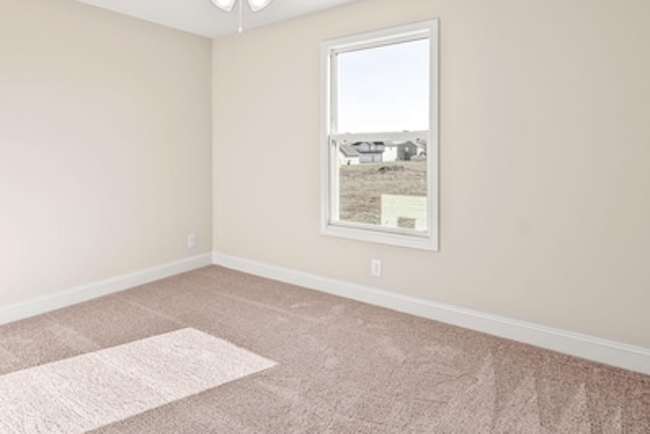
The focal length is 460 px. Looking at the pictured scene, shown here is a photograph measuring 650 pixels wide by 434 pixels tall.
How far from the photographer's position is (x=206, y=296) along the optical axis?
3932 mm

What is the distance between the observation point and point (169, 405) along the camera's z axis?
7.62 feet

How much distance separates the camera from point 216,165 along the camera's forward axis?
4772 mm

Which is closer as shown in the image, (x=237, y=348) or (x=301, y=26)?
(x=237, y=348)

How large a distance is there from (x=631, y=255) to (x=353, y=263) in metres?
1.86

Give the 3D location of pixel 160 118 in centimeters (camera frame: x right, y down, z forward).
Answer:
(-159, -95, 414)

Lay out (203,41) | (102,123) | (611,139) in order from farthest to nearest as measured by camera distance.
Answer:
(203,41) > (102,123) > (611,139)

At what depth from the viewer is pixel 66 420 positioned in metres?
2.13

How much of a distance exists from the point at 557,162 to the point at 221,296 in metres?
2.71

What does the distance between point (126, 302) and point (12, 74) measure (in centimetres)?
199

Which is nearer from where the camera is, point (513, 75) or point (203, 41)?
point (513, 75)

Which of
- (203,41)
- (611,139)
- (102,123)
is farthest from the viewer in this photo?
(203,41)

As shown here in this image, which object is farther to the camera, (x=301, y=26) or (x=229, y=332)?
(x=301, y=26)

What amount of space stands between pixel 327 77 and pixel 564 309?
2.40 metres

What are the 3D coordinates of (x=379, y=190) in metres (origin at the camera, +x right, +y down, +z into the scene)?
(0.43, -0.24, 3.91)

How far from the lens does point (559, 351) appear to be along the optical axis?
10.4 feet

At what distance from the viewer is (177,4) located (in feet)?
11.3

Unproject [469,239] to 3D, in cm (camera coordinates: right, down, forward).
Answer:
(99, 13, 344)

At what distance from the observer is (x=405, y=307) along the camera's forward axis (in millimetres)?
3751

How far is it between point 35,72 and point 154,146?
1244 mm

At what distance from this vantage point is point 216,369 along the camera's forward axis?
2.71 meters

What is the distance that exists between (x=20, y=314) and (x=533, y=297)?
360cm

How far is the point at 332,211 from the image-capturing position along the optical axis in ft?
13.5
